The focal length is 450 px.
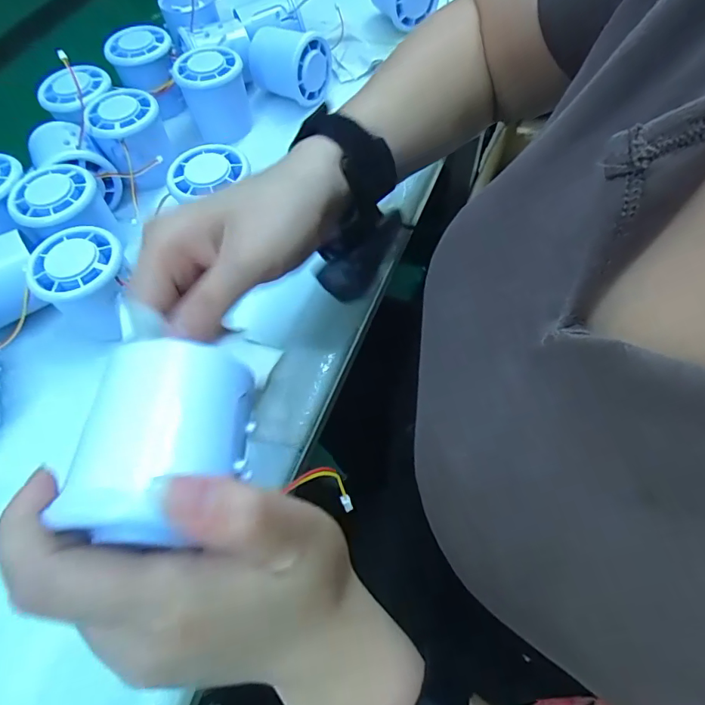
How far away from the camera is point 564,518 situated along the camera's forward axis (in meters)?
0.140

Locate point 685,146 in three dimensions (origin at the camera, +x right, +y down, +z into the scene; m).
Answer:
(0.089, -0.055, 0.121)

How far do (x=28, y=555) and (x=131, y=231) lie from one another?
0.305m

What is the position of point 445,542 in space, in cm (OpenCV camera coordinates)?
(3.9, 7.9, 19.0)

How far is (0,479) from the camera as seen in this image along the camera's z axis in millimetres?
265

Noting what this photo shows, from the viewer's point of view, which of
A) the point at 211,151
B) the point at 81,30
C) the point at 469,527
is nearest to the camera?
the point at 469,527

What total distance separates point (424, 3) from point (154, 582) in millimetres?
553

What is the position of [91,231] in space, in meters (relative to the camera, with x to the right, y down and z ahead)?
(-0.165, -0.076, 0.283)

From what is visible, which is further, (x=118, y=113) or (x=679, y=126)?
(x=118, y=113)

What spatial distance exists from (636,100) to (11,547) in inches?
8.83

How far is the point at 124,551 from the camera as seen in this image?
120 millimetres

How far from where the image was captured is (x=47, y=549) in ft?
0.377

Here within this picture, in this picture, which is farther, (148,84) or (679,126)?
(148,84)

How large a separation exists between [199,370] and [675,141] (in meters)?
0.152

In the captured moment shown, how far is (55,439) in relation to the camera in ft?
0.903

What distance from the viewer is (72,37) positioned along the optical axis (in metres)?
0.678

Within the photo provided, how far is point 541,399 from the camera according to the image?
0.490 feet

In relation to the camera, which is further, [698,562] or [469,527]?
[469,527]

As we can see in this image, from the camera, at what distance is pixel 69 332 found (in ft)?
0.963

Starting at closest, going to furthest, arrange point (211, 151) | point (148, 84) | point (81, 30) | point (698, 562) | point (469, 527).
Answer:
point (698, 562)
point (469, 527)
point (211, 151)
point (148, 84)
point (81, 30)

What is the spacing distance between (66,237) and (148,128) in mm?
120

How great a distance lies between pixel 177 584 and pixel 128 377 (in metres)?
0.061

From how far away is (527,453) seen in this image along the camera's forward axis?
0.495 feet
